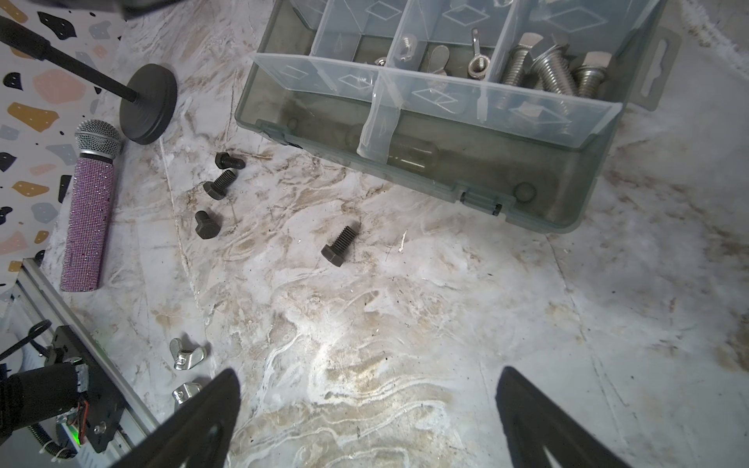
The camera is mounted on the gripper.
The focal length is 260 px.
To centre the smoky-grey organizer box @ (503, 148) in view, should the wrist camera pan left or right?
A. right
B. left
A
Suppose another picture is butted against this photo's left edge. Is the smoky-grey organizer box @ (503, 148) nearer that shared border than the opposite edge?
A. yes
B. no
B
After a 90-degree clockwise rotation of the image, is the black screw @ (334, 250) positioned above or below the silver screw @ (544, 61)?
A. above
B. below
A
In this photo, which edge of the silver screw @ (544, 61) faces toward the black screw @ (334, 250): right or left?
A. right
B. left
B
